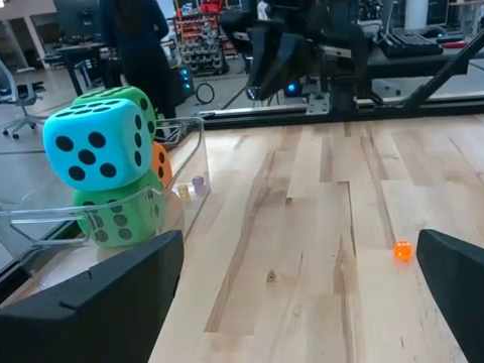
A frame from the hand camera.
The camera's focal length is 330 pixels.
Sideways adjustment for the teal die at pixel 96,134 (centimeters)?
Left 17.8 centimeters.
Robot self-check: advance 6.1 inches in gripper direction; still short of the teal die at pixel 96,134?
Yes.
